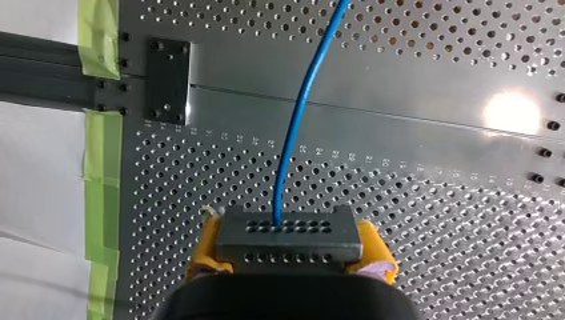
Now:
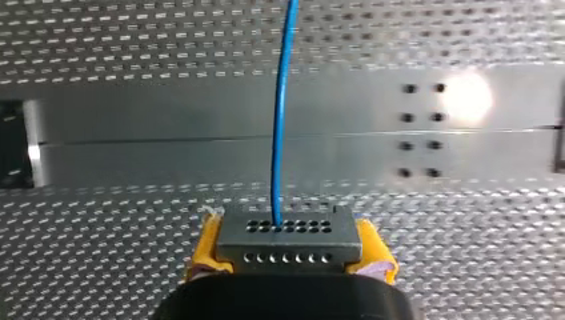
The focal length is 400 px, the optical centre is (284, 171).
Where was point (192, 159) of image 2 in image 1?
[333, 124]
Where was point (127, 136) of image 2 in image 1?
[278, 92]
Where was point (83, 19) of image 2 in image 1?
out of view
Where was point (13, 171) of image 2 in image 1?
[167, 106]
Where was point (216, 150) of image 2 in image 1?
[358, 119]
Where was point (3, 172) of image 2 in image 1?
[157, 105]
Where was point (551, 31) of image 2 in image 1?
out of view
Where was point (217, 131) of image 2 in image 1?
[364, 101]
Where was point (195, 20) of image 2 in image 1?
out of view
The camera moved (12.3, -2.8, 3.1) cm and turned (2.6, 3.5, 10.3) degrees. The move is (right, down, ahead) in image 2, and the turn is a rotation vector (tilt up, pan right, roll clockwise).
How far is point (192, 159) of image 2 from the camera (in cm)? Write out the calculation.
Match in image 1: (333, 124)
Lens distortion: small
Corrected for the turn = (333, 124) rotated by (-2.6, -3.5, -10.3) degrees = (301, 137)
Disparity in x = 301 - 192 = 109 px
Pixels from centre = 301 - 284 = 17 px
Depth = (focal length * move right - pixels from centre * move ahead) / disparity = (400 * 12.3 - 17 * 3.1) / 109 = (4920 - 52.7) / 109 = 4867.3 / 109 = 44.7 cm
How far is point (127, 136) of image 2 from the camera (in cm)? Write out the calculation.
Match in image 1: (278, 92)
Lens distortion: small
Corrected for the turn = (278, 92) rotated by (-2.6, -3.5, -10.3) degrees = (241, 115)
Disparity in x = 241 - 127 = 114 px
Pixels from centre = 241 - 284 = -43 px
Depth = (focal length * move right - pixels from centre * move ahead) / disparity = (400 * 12.3 - (-43) * 3.1) / 114 = (4920 - (-133.3)) / 114 = 5053.3 / 114 = 44.3 cm
